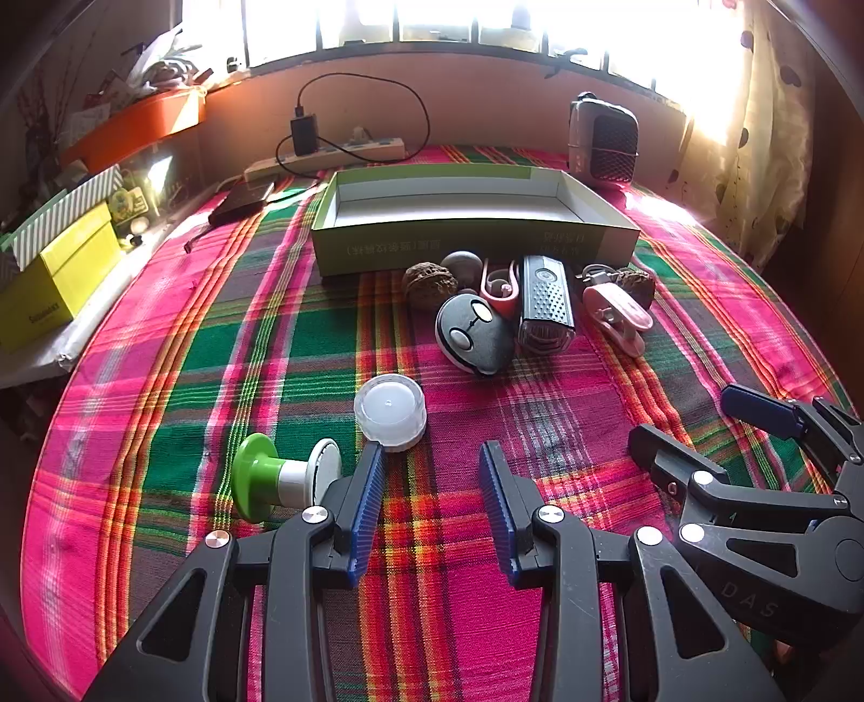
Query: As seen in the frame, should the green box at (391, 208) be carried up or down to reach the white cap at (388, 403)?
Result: Down
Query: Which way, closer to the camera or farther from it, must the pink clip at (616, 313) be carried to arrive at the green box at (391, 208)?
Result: Farther
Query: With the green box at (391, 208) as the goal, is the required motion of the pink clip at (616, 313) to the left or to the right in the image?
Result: Left
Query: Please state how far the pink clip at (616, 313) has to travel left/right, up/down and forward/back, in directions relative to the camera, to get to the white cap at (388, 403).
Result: 120 mm left; 44 mm down; 41 mm back
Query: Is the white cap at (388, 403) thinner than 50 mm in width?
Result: Yes
